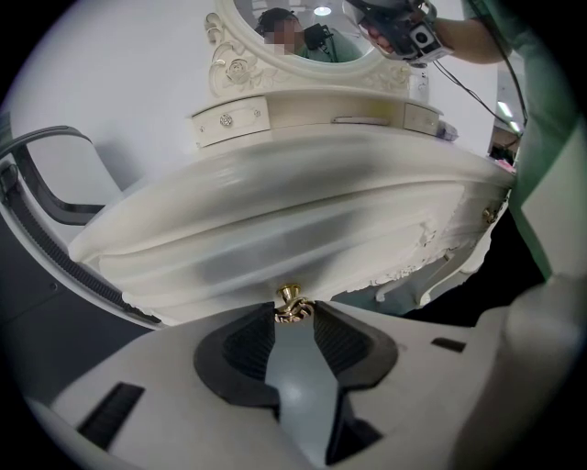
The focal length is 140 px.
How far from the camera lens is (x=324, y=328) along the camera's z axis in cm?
9.4

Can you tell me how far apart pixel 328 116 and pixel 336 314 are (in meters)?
0.459

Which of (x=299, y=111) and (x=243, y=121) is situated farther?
(x=299, y=111)

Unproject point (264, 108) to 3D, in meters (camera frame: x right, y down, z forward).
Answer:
(-0.062, -0.274, 0.237)

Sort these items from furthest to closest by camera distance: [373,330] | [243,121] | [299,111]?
[299,111], [243,121], [373,330]

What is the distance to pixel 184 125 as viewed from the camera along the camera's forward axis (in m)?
0.292

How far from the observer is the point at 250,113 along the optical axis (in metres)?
0.235

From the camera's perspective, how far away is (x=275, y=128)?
0.300 m

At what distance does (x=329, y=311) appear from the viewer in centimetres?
8.8

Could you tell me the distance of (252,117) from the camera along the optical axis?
0.797 ft

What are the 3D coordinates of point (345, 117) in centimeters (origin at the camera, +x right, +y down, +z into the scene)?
(15.1, -33.8, 31.6)

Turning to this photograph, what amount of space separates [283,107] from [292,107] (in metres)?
0.023

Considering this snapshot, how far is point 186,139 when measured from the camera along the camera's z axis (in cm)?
32.4

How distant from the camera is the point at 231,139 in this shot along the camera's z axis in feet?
0.852

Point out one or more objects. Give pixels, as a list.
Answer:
- small brass knob [289,296]

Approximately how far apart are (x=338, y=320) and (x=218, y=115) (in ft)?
1.281

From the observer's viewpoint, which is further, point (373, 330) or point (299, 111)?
point (299, 111)

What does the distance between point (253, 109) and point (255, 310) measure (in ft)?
1.175
